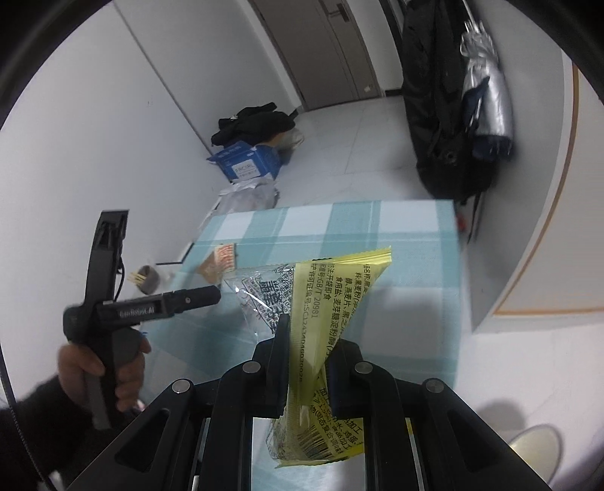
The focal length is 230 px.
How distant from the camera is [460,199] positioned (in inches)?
15.04

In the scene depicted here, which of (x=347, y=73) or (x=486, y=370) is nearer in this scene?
(x=486, y=370)

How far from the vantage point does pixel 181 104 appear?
0.928 m

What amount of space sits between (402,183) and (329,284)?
96.5cm

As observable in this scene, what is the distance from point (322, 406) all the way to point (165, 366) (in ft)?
0.945

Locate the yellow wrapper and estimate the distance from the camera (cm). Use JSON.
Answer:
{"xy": [332, 340], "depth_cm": 9.1}

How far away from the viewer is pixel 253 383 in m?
0.072

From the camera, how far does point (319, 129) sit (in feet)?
5.283

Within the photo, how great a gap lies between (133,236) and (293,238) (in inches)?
35.31

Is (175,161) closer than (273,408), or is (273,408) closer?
(273,408)

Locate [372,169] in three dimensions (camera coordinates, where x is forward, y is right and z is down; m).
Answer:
(1.039, 0.314, -0.451)

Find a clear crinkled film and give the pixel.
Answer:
(260,298)

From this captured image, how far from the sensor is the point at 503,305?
0.343 meters

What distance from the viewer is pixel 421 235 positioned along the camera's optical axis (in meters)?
0.235

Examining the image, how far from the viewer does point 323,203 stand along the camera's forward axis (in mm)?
1010

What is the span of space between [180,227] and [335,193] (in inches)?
30.58

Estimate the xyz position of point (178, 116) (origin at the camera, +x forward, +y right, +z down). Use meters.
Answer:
(0.929, -0.695, -0.780)

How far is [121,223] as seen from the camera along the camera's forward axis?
5.97 inches
